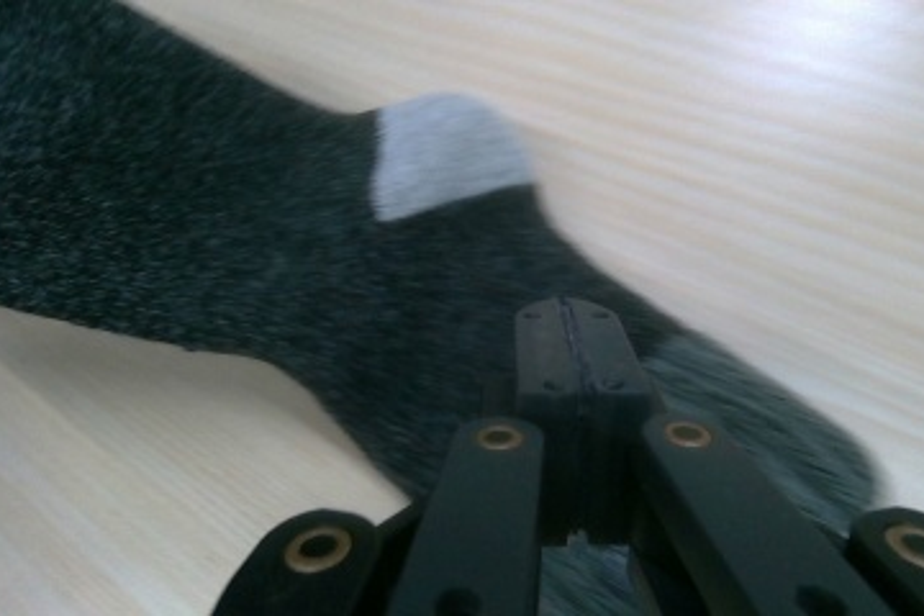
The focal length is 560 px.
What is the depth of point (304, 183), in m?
0.196
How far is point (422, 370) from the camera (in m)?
0.168
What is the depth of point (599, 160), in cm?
20.2
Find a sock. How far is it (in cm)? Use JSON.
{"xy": [296, 229], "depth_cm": 18.9}
